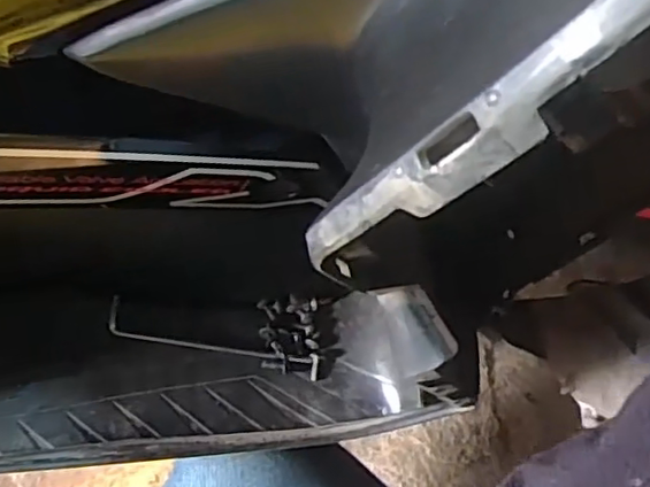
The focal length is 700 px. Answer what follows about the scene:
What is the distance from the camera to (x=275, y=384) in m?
0.467

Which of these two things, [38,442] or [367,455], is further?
[367,455]

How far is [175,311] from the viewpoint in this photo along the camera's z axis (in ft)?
1.550

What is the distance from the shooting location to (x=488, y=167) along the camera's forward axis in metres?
0.127

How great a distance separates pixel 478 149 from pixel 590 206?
257mm

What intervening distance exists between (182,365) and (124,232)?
0.317 feet

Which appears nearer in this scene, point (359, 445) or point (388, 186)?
point (388, 186)

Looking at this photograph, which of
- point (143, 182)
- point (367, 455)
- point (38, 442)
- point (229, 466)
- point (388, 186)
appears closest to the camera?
point (388, 186)

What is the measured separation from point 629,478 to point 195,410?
0.315 metres

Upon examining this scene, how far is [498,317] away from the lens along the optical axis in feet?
1.688

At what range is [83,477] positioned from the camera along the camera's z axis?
67.7cm

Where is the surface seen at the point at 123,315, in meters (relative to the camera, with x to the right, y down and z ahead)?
(-0.135, 0.048, 0.461)

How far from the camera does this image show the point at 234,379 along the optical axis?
0.463 metres

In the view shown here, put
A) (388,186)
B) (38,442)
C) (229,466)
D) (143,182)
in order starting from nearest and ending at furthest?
(388,186) < (143,182) < (38,442) < (229,466)

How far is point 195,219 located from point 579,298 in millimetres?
248

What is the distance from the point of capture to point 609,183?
0.345 meters

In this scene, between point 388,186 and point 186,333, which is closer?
point 388,186

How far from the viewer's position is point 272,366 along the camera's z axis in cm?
46.9

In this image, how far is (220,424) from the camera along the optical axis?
0.449 metres

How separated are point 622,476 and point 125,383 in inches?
13.07

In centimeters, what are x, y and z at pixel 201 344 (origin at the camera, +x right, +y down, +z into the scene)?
(-8.4, 6.9, 47.1)

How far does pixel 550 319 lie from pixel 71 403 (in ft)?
1.078

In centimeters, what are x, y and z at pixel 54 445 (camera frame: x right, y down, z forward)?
(-16.4, 12.2, 41.6)
